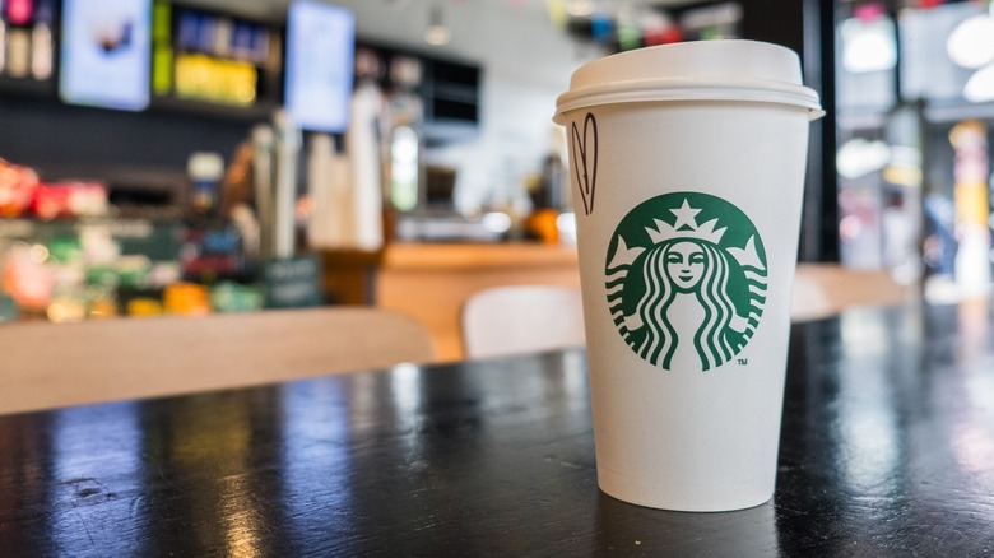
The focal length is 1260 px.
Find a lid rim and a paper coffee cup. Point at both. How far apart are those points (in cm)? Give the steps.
Lid rim: pixel (691, 93), depth ≈ 42.8 cm
Paper coffee cup: pixel (688, 263), depth ≈ 43.7 cm
Gap in the image plane ≈ 5.7 cm
Depth gap = 43.7 - 42.8 = 0.9 cm
Total distance = √(gap in the image plane² + depth gap²) = √(5.7² + 0.9²) = 5.8 cm
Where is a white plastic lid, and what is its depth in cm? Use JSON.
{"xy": [691, 75], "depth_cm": 43.0}
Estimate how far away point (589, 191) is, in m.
0.456
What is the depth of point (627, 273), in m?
0.444
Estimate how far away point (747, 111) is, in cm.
43.9
